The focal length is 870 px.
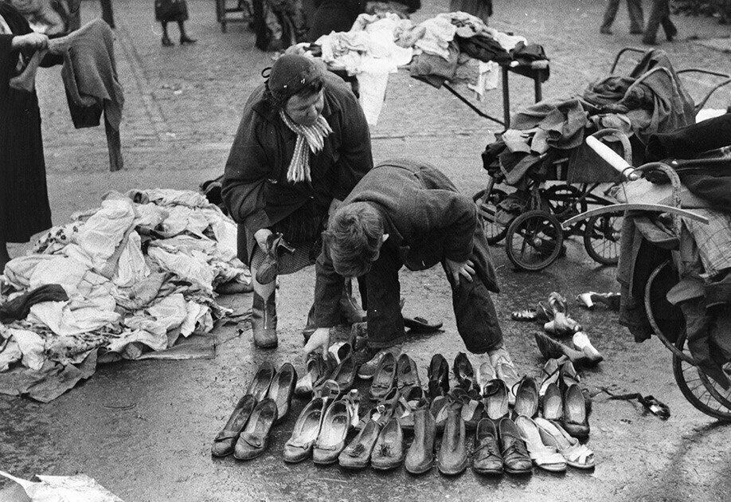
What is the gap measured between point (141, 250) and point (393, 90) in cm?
597

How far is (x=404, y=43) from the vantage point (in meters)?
7.11

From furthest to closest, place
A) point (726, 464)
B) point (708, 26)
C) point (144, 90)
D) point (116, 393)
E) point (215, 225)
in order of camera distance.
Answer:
point (708, 26) → point (144, 90) → point (215, 225) → point (116, 393) → point (726, 464)

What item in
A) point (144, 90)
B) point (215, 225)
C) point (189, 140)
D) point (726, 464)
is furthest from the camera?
point (144, 90)

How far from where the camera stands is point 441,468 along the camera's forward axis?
3.81 m

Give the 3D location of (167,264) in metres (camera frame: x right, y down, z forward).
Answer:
(-1.28, 0.09, 5.68)

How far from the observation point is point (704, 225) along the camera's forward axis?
12.0 feet

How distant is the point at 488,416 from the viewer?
13.6 ft

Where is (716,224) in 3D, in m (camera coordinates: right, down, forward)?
(1.46, -0.11, 3.65)

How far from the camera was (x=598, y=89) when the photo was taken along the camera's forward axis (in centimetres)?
605

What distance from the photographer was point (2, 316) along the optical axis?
516 cm

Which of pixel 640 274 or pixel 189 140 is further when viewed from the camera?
pixel 189 140

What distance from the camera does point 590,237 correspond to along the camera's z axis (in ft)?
19.6

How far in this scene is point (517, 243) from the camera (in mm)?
6434

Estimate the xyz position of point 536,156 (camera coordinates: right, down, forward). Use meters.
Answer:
(1.11, -0.61, 5.69)

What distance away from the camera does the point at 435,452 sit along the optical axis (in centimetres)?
398

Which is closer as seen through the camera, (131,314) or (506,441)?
(506,441)

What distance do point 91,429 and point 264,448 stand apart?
927 mm

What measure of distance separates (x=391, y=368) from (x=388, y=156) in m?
4.28

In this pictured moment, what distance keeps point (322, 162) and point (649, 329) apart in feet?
6.20

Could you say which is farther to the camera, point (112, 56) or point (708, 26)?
point (708, 26)

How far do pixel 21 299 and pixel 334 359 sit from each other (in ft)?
6.30

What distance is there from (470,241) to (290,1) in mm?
9476
